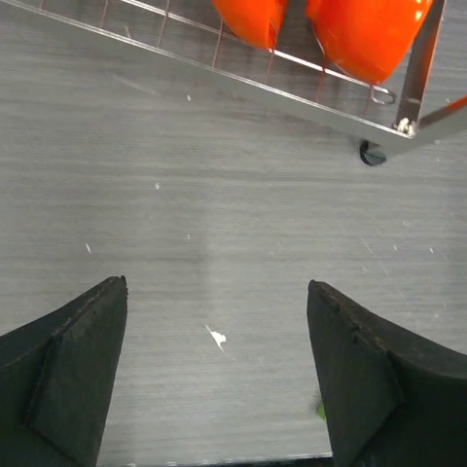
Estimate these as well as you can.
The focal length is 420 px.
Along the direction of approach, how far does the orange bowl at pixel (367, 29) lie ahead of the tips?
15.8 centimetres
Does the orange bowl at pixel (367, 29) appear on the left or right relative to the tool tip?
Right
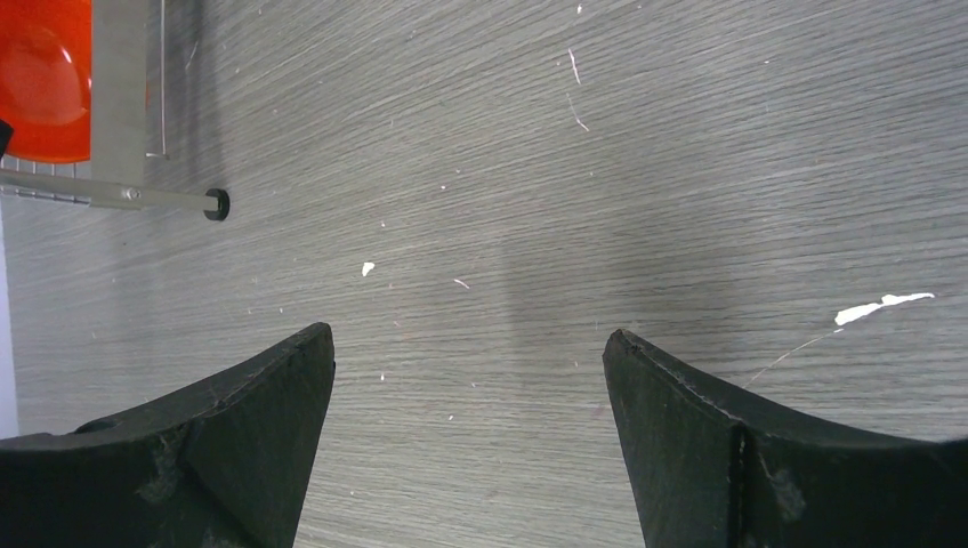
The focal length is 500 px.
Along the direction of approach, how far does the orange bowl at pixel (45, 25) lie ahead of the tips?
23.0 centimetres
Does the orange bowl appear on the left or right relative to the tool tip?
Left
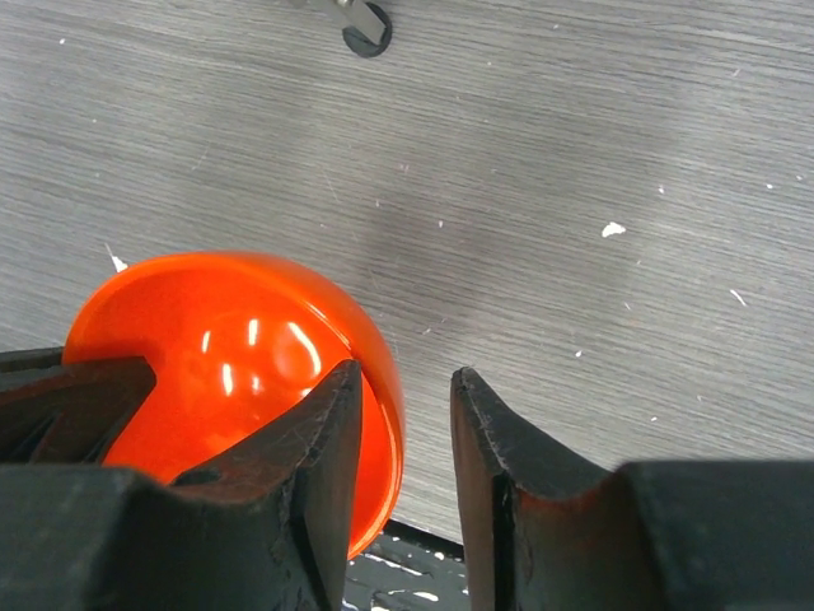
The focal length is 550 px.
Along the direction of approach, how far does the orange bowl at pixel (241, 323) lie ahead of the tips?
3.4 centimetres
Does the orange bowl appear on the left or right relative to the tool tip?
Left
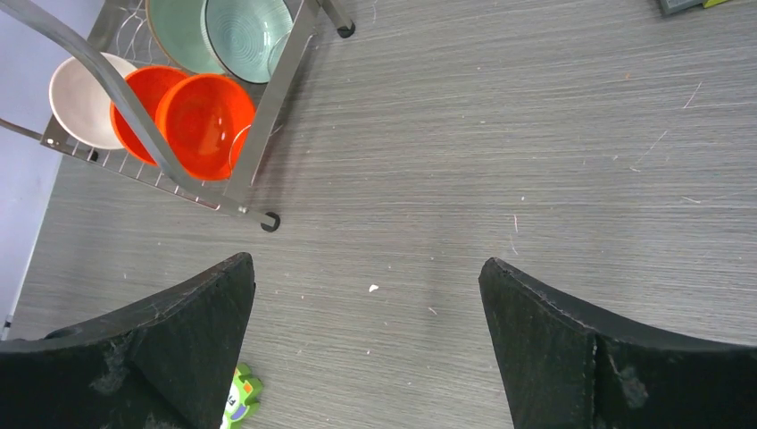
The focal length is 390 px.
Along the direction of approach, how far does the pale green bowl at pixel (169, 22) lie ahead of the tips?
37.0 centimetres
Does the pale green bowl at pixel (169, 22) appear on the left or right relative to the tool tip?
Left
